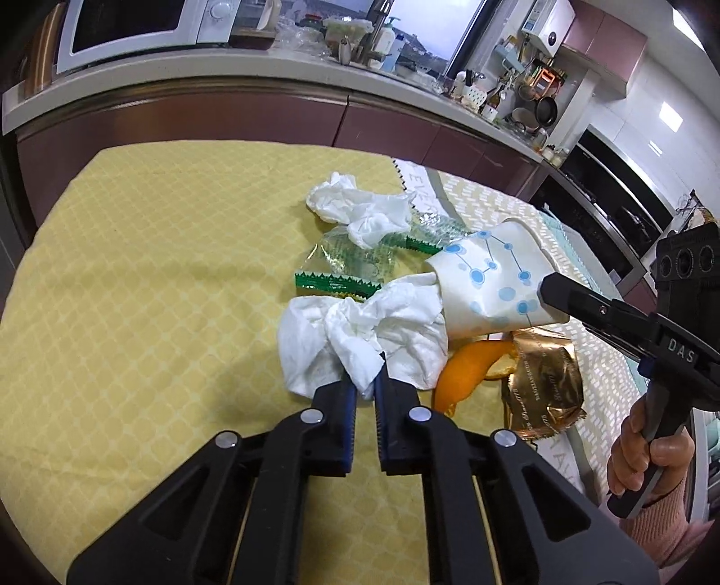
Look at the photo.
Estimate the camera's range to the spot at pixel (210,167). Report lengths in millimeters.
197 mm
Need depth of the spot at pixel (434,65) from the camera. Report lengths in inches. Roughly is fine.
48 in
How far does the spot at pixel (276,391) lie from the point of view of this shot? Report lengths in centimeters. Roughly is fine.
11 cm
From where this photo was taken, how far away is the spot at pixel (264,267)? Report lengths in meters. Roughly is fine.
0.15 m
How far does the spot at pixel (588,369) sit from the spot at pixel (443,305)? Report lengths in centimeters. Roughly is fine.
24 cm
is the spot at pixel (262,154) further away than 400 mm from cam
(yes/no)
no
